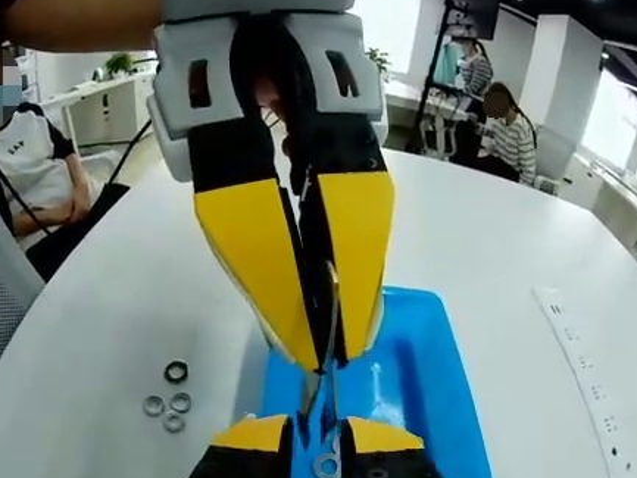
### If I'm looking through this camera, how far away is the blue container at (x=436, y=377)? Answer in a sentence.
I'd estimate 7.4 inches.

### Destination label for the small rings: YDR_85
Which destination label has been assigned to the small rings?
The destination label assigned to the small rings is YDR_85.

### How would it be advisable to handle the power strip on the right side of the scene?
Leave it undisturbed and keep it dry

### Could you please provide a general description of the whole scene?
A gripper with yellow and black jaws is positioned above a white table that holds a blue container, several small rings and a white strip with sockets. Several people are seated in the background of a bright room with white furniture and some green plants.

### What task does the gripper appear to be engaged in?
Picking up or placing small rings

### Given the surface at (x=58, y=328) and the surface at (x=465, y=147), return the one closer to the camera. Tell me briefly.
Closer: the surface at (x=58, y=328)

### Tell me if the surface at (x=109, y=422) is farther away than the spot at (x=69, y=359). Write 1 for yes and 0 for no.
0

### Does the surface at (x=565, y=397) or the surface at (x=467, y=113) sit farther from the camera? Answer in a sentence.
The surface at (x=467, y=113) is more distant.

